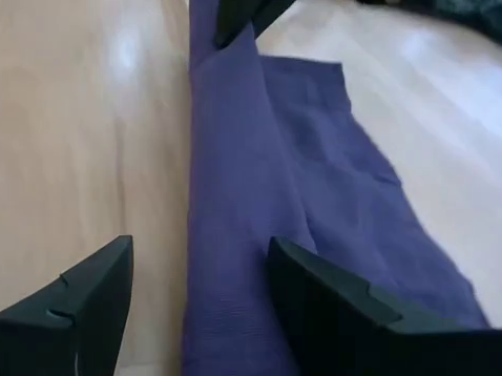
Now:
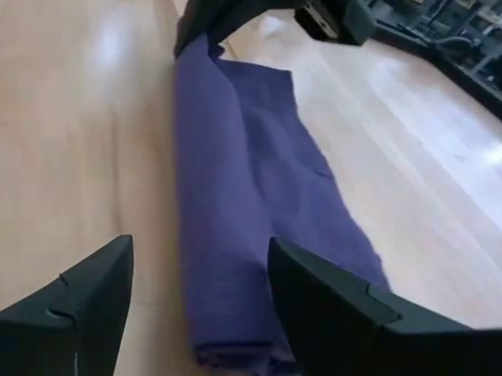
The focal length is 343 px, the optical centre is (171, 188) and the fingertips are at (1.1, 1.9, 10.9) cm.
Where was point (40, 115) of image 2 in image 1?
[35, 129]
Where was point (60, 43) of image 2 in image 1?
[61, 50]
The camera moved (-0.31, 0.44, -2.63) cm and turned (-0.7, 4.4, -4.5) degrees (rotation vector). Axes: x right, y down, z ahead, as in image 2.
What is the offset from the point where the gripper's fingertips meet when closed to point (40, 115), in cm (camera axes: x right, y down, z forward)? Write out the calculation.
Same point in image 1: (35, 129)
Lens distortion: small
Without the rotation = (35, 129) rotated by (0.7, -4.4, 4.5) degrees = (9, 111)
Parallax in x = 9 - 40 = -31 px
Pixels from centre = 9 - 171 = -162 px
Depth = (focal length * move right - pixels from centre * move ahead) / parallax = (343 * (-0.31) - (-162) * (-2.63)) / (-31) = (-106.33 - 426.06) / (-31) = -532.39 / (-31) = 17.2 cm
Right of the camera = (x - centre x) * depth / focal length = (40 - 171) * 17.2 / 343 = -6.6 cm
Down from the camera = (y - centre y) * depth / focal length = (115 - 188) * 17.2 / 343 = -3.7 cm
From the fingertips = (right, down, depth) - fingertips = (-6.6, -3.7, 17.2) - (1.1, 1.9, 10.9) = (-7.7, -5.6, 6.3) cm
Is that point where the fingertips would close? no
